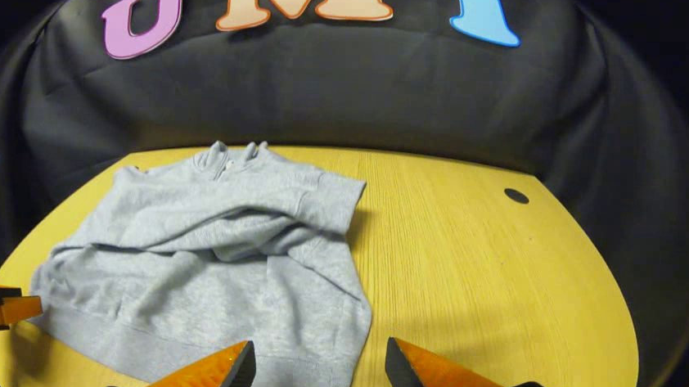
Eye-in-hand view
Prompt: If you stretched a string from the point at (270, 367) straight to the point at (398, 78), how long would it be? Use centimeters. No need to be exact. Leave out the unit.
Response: 56

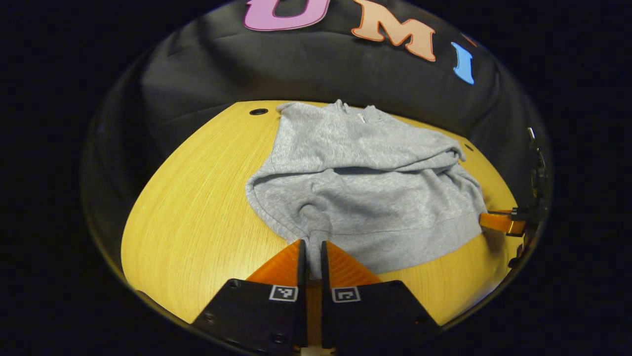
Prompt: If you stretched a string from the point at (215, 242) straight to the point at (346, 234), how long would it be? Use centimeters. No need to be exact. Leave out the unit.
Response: 14

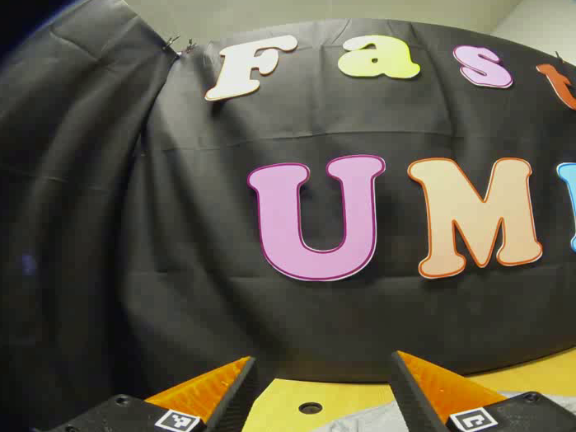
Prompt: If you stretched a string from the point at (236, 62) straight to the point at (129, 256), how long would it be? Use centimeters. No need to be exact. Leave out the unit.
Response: 75

